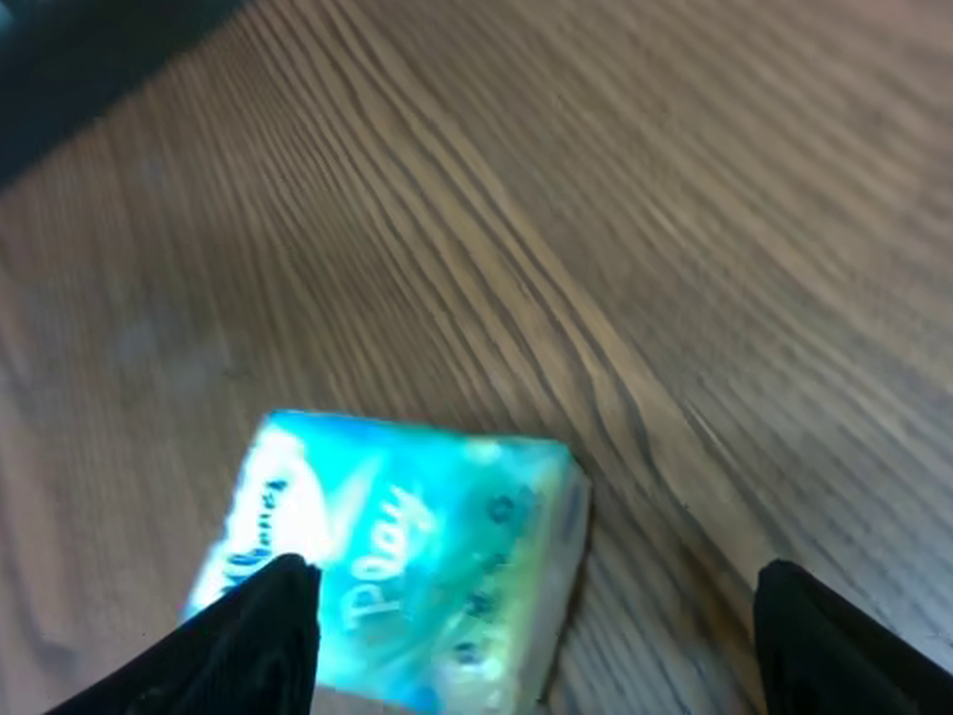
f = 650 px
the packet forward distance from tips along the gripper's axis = 1 inch
